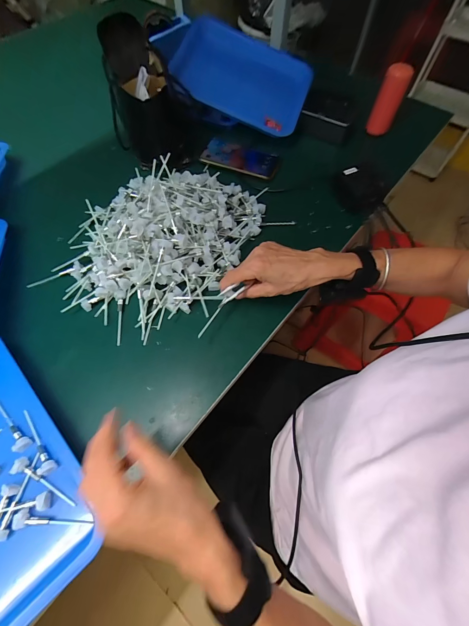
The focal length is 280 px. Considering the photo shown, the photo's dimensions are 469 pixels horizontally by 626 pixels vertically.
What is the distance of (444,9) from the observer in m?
1.54

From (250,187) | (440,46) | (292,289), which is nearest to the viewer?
(292,289)

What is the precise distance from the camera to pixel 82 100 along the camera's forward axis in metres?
1.25

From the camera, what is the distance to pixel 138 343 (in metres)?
0.43

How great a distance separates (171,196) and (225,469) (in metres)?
0.50

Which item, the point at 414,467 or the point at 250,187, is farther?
the point at 250,187

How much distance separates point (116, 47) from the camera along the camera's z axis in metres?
0.55

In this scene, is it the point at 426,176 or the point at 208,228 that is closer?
the point at 208,228

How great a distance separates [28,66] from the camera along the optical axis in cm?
112.6

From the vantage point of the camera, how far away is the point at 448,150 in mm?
1753

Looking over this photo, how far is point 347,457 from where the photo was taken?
26.5 cm

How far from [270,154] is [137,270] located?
40.3 cm

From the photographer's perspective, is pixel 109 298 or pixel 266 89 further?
pixel 266 89

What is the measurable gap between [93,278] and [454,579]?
48.6 cm

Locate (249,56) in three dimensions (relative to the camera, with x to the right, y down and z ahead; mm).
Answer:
(33, -583, 641)

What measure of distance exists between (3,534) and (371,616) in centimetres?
36.9

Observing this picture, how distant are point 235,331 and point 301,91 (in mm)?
617

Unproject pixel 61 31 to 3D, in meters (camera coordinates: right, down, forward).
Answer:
(-0.674, -1.095, 1.097)

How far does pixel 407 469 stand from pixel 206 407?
240 mm

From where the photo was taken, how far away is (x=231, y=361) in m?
0.42

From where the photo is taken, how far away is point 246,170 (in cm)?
59.2

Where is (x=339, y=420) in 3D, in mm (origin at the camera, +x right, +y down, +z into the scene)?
(117, 119, 313)

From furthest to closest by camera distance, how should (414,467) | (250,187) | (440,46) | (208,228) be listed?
(440,46), (250,187), (208,228), (414,467)
